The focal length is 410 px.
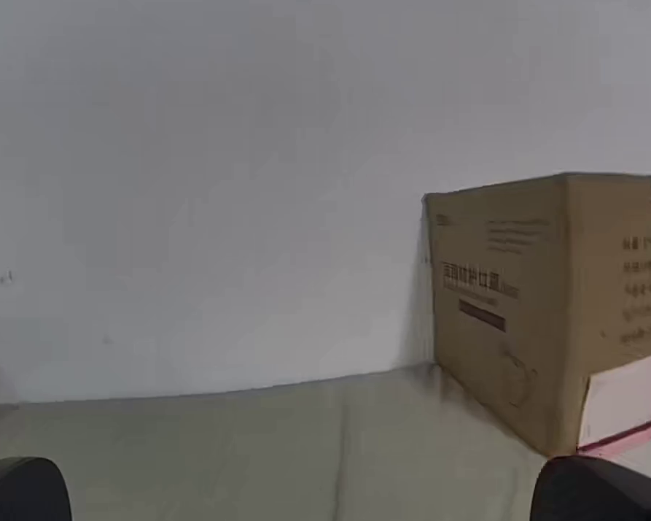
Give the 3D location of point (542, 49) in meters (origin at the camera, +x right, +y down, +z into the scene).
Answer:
(0.743, -0.709, 1.175)

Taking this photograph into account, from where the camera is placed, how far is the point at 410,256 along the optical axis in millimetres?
1179

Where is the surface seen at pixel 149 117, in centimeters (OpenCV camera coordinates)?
(-48.0, -39.8, 103.5)

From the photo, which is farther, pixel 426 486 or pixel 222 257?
pixel 222 257

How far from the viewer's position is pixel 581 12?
118.2cm

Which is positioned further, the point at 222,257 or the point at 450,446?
the point at 222,257

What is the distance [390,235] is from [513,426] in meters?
0.613

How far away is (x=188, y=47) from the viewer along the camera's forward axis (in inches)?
40.67

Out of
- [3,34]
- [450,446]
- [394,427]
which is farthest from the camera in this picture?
[3,34]

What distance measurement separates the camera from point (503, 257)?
79.2cm

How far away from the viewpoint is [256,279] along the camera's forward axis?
111.5cm

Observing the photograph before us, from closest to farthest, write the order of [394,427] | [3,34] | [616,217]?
[616,217] < [394,427] < [3,34]

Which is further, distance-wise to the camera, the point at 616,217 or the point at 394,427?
the point at 394,427

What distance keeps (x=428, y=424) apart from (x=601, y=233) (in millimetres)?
511

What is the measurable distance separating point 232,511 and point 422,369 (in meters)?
0.719

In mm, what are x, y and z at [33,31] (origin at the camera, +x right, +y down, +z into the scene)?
(-893, -726, 944)

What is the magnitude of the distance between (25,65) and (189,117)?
0.583 meters

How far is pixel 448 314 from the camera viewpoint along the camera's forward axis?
3.584 feet

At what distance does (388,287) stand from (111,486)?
86.5 centimetres

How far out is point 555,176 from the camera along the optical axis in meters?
0.598

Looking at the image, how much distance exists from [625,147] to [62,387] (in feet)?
6.771

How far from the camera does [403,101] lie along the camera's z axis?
1.135 m

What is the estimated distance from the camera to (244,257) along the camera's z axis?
110.6 cm
